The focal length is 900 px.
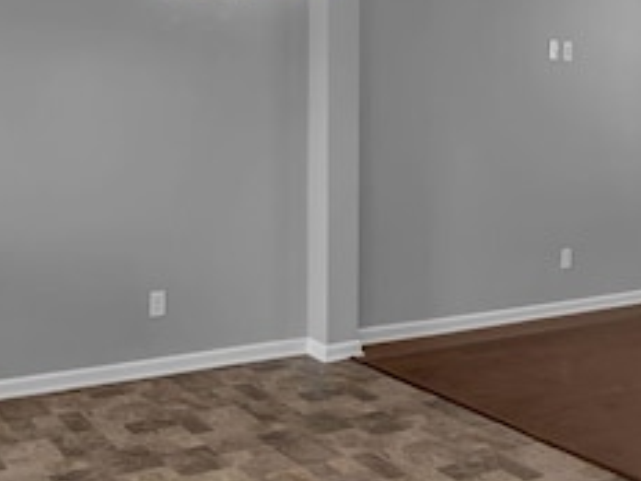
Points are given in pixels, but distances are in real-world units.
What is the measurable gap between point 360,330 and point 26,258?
2.03m

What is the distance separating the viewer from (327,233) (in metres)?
4.95

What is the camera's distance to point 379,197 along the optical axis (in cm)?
535

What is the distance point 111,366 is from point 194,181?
40.0 inches

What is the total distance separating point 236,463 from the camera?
12.0ft

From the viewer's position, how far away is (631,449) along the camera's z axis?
13.3 feet

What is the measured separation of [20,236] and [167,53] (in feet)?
3.83

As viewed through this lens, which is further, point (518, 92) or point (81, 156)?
point (518, 92)

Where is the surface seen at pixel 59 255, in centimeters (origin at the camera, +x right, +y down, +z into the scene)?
(-126, 8, 427)

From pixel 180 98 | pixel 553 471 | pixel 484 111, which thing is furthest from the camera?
pixel 484 111

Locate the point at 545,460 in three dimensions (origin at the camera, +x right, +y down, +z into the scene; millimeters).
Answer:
(850, 836, 3913)

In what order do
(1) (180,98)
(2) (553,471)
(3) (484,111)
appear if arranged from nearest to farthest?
1. (2) (553,471)
2. (1) (180,98)
3. (3) (484,111)

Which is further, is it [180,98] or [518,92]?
[518,92]

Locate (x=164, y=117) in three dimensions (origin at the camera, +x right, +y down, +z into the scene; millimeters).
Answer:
(-794, -623, 4494)

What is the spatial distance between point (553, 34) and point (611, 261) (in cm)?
160

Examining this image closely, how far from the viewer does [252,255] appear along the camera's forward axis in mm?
4906

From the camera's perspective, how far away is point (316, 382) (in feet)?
15.3

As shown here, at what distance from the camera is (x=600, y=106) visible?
6363 millimetres

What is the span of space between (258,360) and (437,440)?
1253mm

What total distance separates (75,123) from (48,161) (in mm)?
231

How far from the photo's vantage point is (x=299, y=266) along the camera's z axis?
16.7 ft

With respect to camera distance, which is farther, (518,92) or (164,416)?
(518,92)

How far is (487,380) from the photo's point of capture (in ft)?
15.9
